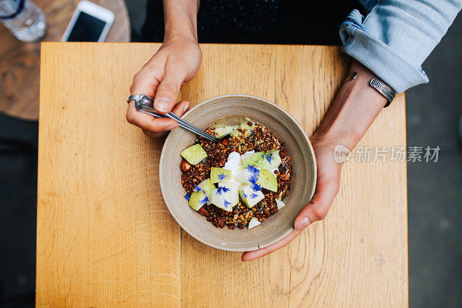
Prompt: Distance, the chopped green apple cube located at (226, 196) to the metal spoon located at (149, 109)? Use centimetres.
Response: approximately 12.4 centimeters

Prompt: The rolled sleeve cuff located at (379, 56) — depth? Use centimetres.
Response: approximately 42.5 centimeters

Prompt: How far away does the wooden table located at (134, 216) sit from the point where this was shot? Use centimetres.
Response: approximately 45.1 centimeters

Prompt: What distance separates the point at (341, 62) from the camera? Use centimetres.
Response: approximately 46.1 centimeters

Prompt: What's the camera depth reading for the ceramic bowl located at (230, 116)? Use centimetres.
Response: approximately 41.4 centimeters

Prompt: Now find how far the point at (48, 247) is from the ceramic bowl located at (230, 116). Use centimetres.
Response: approximately 28.5 centimeters

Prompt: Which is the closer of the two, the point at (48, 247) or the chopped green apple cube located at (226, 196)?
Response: the chopped green apple cube located at (226, 196)

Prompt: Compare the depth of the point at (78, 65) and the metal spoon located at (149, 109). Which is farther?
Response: the point at (78, 65)

